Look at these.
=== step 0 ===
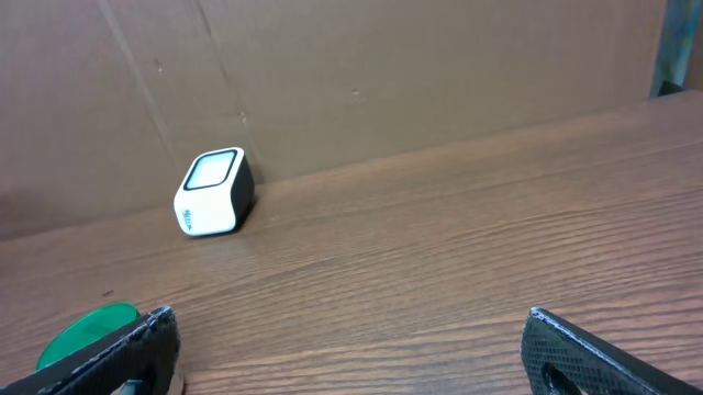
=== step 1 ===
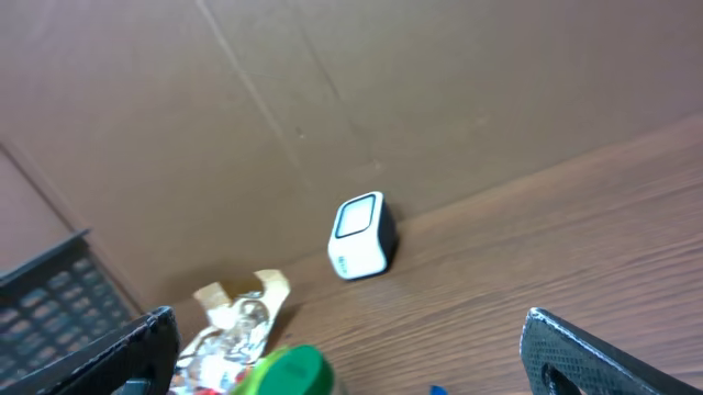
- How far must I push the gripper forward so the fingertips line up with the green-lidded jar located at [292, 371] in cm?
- 14.7 cm
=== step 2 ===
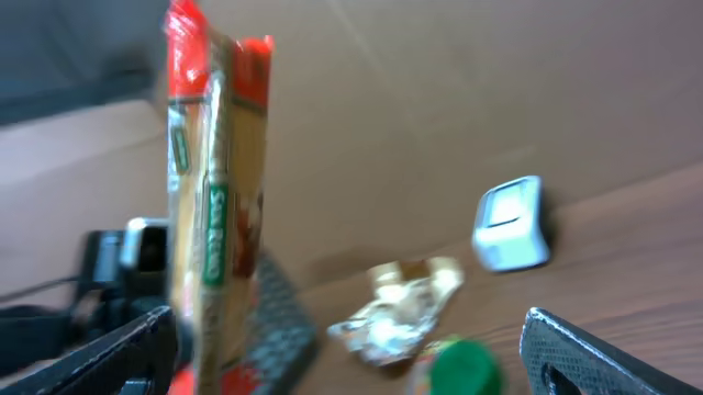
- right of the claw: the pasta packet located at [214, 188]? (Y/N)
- N
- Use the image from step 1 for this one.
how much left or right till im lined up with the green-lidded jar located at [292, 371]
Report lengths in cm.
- Left 5.0 cm
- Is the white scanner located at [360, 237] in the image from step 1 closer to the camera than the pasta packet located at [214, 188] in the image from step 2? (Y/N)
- N
